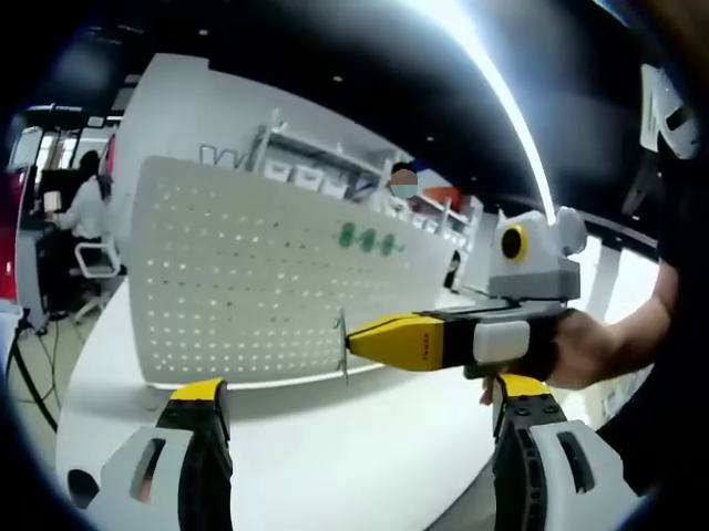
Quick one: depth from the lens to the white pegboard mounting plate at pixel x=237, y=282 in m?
about 0.317 meters

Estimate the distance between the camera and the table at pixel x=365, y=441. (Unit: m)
about 0.331 meters

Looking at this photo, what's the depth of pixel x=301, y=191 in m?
about 0.334 meters

